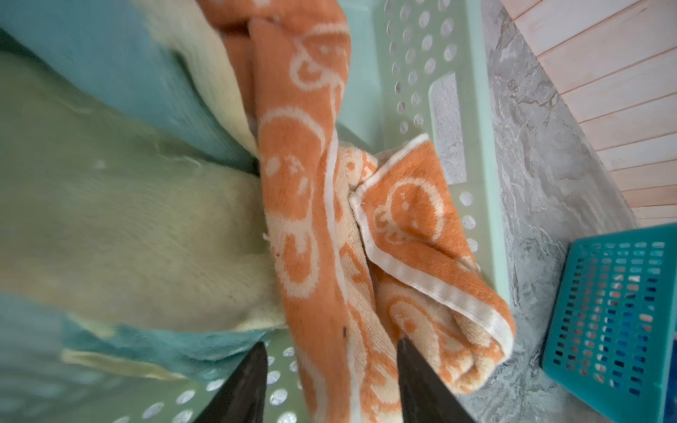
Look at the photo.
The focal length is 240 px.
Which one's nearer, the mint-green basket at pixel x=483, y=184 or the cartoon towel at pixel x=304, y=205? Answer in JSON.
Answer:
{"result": "cartoon towel"}
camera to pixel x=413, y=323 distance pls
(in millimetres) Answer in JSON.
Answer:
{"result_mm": 129}
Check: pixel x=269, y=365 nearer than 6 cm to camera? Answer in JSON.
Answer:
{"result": false}
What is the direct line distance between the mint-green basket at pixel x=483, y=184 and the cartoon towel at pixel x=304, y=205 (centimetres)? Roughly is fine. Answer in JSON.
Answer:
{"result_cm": 13}
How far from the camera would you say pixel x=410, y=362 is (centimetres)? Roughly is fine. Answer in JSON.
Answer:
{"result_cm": 8}
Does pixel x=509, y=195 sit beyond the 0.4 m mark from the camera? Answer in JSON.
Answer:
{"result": false}
